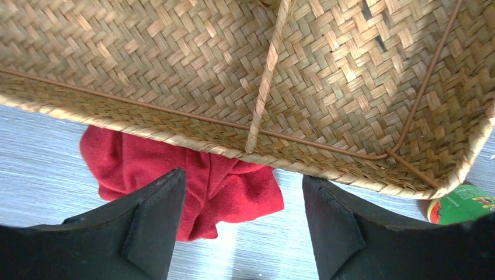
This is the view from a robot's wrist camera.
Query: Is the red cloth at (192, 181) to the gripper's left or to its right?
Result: left
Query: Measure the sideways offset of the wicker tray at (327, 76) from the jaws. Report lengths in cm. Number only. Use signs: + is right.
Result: +5.5
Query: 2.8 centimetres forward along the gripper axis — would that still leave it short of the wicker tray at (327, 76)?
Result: yep
